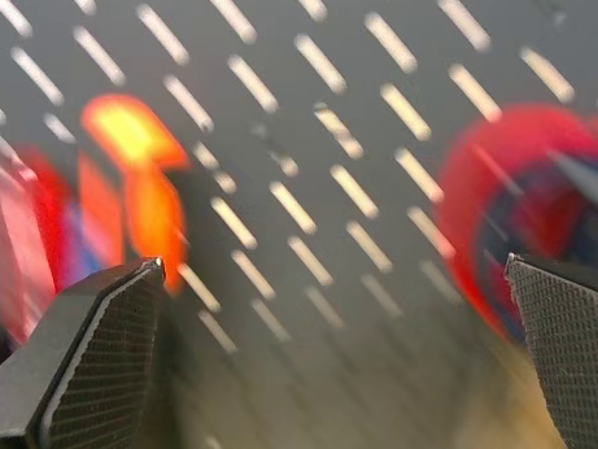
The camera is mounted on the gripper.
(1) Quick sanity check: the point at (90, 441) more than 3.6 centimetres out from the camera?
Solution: yes
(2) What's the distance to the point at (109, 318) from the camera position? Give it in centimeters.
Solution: 8
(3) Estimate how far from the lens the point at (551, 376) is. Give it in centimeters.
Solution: 9
